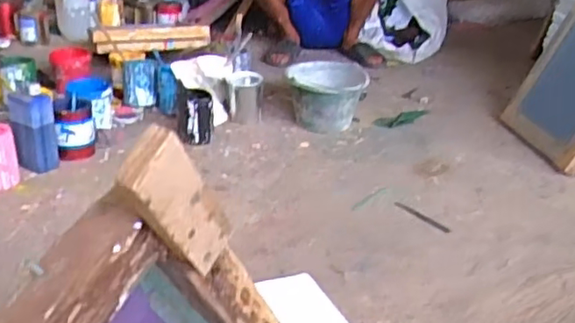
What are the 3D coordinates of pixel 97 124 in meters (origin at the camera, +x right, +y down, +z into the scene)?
(-0.485, -0.095, 1.560)

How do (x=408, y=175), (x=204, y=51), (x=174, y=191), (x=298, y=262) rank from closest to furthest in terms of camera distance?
1. (x=174, y=191)
2. (x=298, y=262)
3. (x=408, y=175)
4. (x=204, y=51)

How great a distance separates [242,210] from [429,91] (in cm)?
84.2

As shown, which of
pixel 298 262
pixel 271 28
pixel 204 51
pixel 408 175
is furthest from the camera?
pixel 271 28

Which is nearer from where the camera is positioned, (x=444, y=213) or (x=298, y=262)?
(x=298, y=262)

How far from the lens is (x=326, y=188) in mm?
1408

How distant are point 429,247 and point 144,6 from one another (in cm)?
150.3

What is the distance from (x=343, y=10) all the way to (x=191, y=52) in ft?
1.821

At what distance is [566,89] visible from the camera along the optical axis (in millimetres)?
1495

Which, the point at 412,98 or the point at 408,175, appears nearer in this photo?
the point at 408,175

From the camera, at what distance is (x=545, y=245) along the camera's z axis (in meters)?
1.190

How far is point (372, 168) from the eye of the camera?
1.485m

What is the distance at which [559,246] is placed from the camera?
1173mm

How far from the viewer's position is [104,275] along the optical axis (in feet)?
0.894

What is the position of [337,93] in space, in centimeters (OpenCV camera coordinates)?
(12.9, -17.6, 158.6)

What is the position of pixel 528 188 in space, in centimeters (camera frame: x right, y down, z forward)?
(54.8, 6.1, 139.2)

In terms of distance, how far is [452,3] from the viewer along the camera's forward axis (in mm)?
2420

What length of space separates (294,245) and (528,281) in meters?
0.436

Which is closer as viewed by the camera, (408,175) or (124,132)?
(408,175)

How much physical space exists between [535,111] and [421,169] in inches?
14.58

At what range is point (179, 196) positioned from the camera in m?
0.272

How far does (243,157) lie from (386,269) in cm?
51.8

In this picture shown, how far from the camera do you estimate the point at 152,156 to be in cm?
24.8
